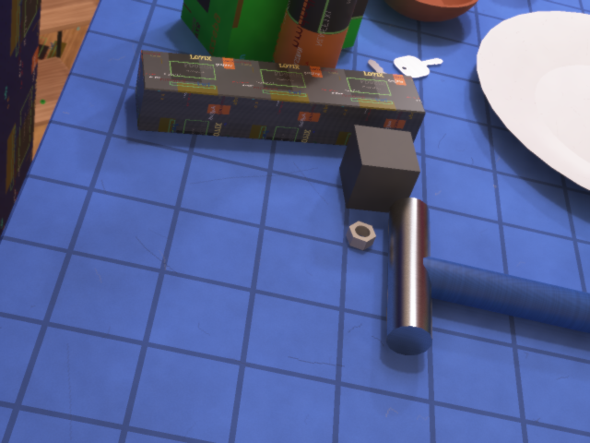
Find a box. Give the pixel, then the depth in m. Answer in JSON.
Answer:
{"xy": [269, 99], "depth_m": 0.657}

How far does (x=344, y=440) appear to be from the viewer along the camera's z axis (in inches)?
20.53

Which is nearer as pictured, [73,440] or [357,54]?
[73,440]

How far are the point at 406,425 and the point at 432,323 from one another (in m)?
0.081

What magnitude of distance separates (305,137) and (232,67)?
0.231ft

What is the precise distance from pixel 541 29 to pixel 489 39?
7.0cm

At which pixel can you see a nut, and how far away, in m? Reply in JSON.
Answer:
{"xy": [360, 231], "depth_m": 0.635}

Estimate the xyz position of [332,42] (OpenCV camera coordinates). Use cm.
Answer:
(2.7, -12.8, 69.7)

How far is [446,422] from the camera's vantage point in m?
0.546

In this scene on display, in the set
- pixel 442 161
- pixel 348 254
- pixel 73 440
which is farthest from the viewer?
pixel 442 161

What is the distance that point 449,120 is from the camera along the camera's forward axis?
0.751 metres

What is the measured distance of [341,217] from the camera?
2.117 feet

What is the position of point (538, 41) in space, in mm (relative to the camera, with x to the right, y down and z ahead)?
(212, -156, 842)

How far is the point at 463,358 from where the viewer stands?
582 millimetres

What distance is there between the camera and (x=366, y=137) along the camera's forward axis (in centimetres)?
64.6

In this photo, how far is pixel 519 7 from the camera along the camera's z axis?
0.904 meters

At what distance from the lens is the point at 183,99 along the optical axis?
645mm

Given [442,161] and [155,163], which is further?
[442,161]

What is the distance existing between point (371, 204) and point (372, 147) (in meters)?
0.039
